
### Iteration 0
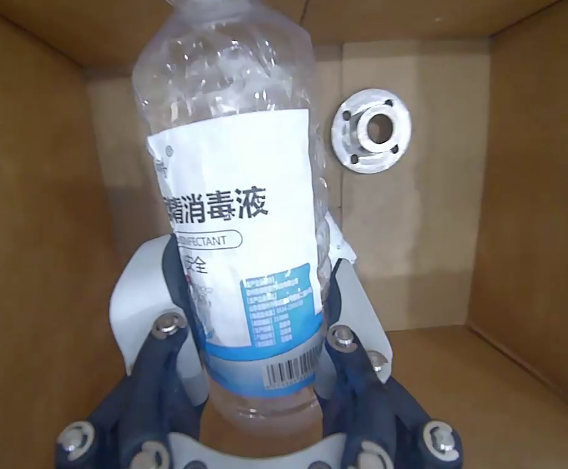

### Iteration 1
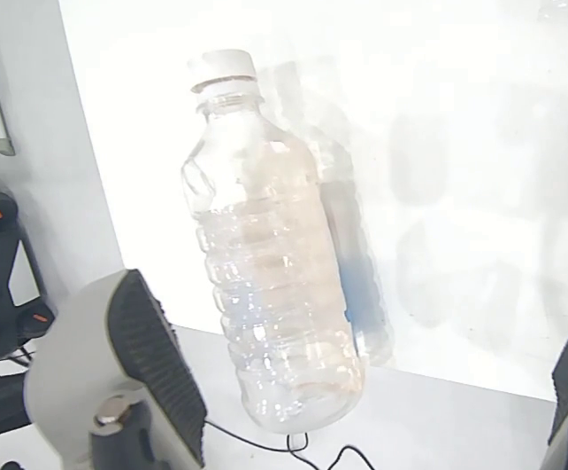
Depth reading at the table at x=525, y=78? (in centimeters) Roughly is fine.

16cm, roughly.


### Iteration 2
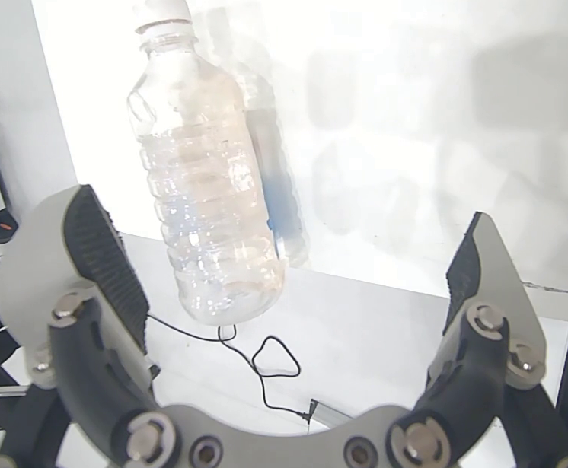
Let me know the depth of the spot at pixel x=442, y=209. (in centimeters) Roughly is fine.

It's 19cm away.


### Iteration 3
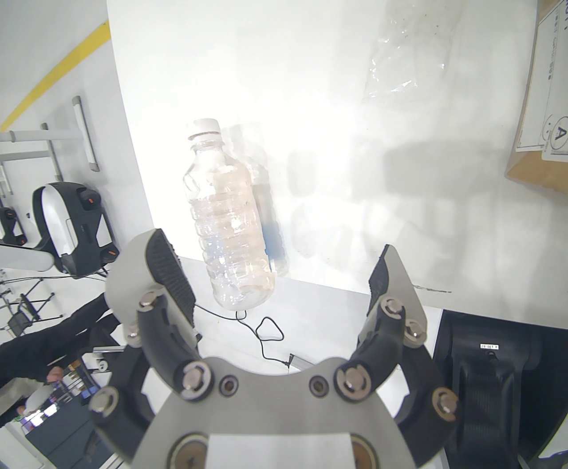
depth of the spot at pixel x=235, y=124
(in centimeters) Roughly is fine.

Looks like 21cm.

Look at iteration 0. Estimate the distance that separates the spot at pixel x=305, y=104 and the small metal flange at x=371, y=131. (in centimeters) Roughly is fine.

Estimated: 15cm.

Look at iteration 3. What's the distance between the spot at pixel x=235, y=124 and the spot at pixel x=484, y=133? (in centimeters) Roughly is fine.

About 20cm.


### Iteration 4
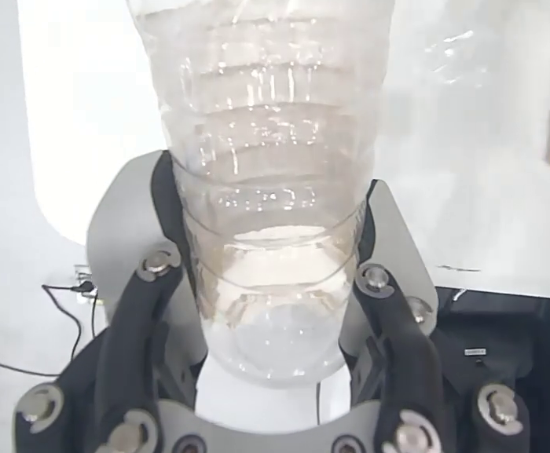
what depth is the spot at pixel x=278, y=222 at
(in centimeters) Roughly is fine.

About 10cm from the camera.

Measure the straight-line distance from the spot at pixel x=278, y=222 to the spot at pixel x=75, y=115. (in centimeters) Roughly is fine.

That's roughly 26cm.

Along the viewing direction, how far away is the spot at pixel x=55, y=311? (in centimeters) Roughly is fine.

110cm or so.

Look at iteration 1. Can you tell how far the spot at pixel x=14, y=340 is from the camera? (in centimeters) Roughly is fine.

179cm, roughly.

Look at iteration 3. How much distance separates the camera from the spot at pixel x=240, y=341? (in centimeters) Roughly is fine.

The depth is 135cm.

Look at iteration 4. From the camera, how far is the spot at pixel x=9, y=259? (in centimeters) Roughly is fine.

Its depth is about 105cm.

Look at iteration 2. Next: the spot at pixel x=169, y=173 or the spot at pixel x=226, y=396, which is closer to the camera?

Closer: the spot at pixel x=169, y=173

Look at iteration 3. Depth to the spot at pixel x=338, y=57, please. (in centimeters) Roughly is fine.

16cm from the camera.

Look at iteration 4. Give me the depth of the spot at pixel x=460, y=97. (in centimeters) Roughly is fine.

Maybe 26cm.

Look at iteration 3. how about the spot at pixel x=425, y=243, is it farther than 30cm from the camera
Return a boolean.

False

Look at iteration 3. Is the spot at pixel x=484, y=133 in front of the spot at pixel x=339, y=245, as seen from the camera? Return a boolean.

True

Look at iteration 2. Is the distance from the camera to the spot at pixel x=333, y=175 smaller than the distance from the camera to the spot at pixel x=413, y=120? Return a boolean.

False

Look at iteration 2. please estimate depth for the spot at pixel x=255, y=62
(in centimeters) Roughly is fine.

21cm, roughly.

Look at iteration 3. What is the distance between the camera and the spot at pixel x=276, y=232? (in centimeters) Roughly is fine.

I'd say 23cm.

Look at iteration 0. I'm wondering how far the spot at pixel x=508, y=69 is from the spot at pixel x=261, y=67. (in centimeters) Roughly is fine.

Estimated: 22cm.

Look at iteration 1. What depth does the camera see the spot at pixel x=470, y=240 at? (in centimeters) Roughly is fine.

Its depth is about 19cm.

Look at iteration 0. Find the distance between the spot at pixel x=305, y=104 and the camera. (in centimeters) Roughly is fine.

It's roughly 9cm from the lens.

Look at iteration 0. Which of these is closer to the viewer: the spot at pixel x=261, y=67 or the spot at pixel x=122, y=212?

The spot at pixel x=261, y=67 is closest.

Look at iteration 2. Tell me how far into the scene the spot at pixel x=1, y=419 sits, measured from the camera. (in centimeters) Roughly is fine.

Looks like 128cm.

